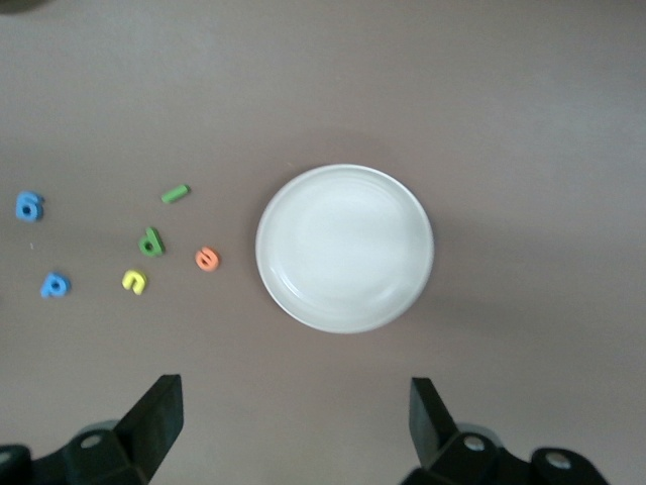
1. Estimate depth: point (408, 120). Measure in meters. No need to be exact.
Its depth is about 0.43 meters.
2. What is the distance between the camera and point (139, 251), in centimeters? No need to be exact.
47 centimeters, roughly.
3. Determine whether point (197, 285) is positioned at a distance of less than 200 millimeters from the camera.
no
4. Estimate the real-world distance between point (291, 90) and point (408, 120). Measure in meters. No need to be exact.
About 0.13 meters apart.
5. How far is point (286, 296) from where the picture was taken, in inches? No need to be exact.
It's roughly 19 inches from the lens.
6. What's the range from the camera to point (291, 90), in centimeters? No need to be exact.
42 centimeters.
